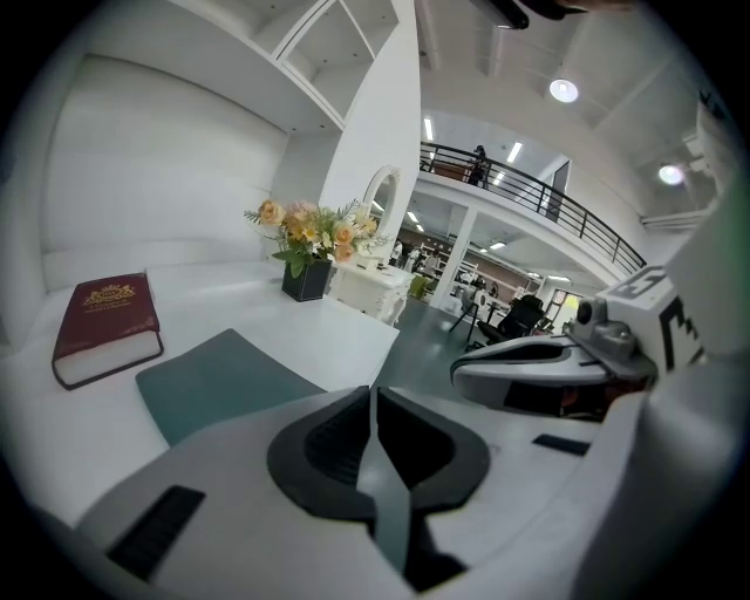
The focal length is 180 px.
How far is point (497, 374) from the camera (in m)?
0.09
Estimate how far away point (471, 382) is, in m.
0.10
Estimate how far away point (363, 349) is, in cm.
36.2
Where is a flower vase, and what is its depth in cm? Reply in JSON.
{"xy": [307, 279], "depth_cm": 43.6}
